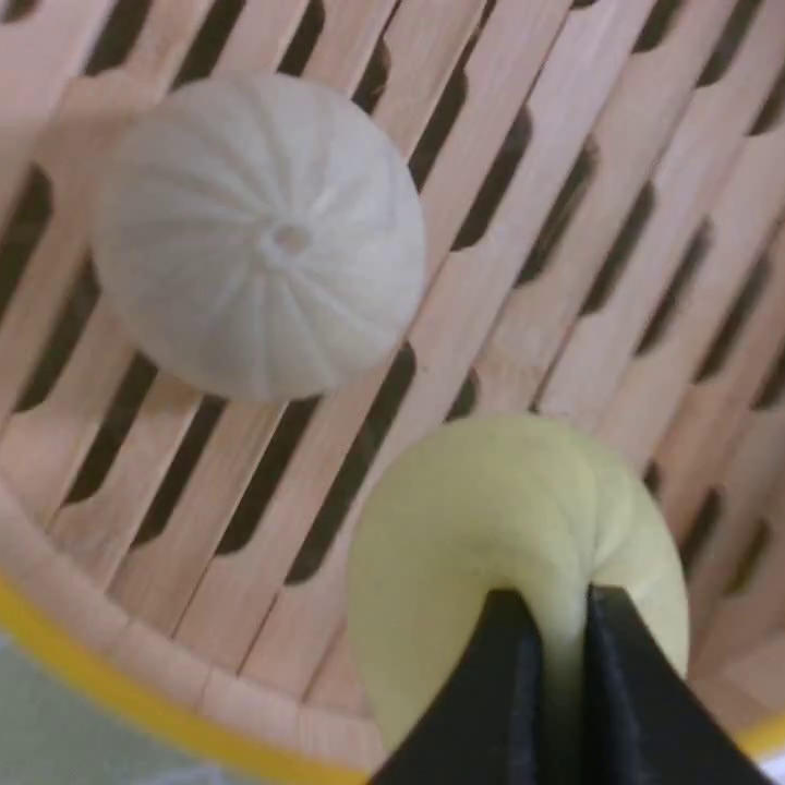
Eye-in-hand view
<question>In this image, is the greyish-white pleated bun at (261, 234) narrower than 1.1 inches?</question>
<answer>No.</answer>
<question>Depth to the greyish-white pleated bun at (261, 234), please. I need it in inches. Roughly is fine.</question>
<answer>6</answer>
